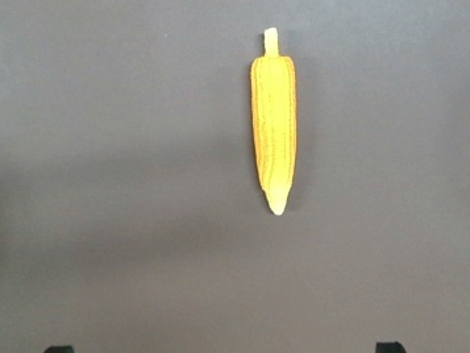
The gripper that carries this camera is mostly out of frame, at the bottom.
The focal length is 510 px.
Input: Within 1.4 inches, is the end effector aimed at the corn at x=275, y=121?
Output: no
